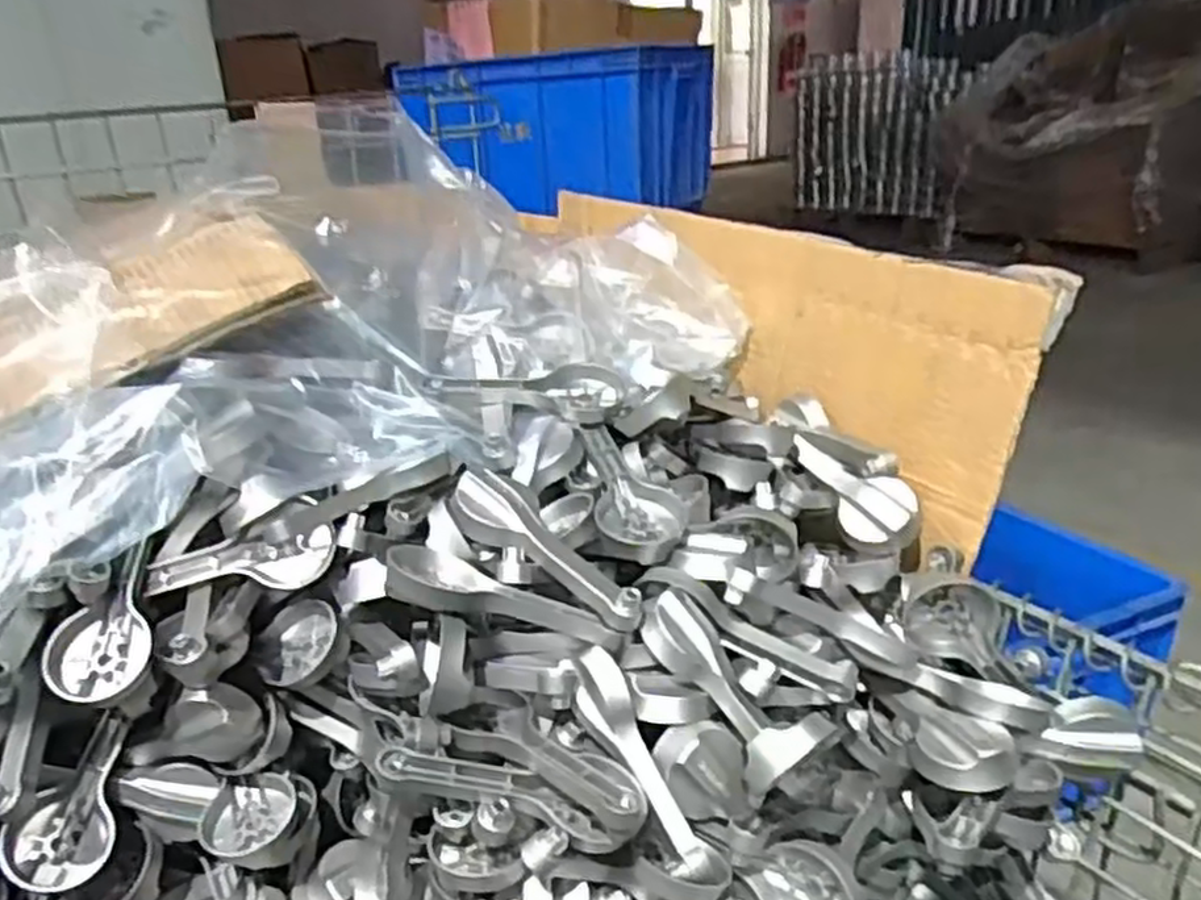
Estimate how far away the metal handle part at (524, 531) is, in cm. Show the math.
Edge pixels: (454, 486), (641, 604)
Real size: about 13.1 cm
Size in pixels = sqrt((641 - 454)^2 + (604 - 486)^2) = 221 px
Focal length: about 940 px
Distance from the camera = focal length * real size / size in pixels = 940 * 13.1 / 221 = 55.7 cm
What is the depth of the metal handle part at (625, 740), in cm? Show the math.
Edge pixels: (584, 650), (688, 866)
Real size: about 13.3 cm
Size in pixels = sqrt((688 - 584)^2 + (866 - 650)^2) = 240 px
Distance from the camera = focal length * real size / size in pixels = 940 * 13.3 / 240 = 52.1 cm
